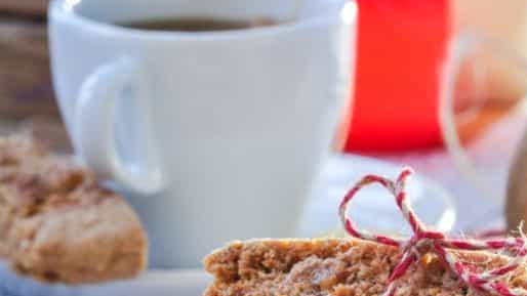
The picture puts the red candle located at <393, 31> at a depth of 78.0 centimetres.
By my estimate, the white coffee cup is 63.6 centimetres from the camera.
